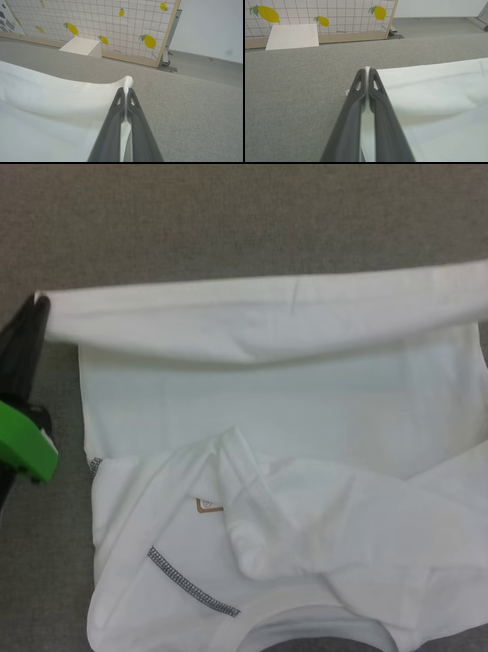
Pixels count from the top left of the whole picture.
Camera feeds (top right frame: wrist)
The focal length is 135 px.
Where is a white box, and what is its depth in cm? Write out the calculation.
Position in the image: (293, 36)
Endpoints: (269, 37), (317, 34)
Size in pixels = sqrt((317 - 269)^2 + (37 - 34)^2) = 48 px
True size: about 22.6 cm
Distance from the camera = focal length * true size / size in pixels = 135 * 22.6 / 48 = 63.6 cm
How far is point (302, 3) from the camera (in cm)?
65.8
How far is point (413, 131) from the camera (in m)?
0.187
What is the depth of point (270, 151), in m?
0.155
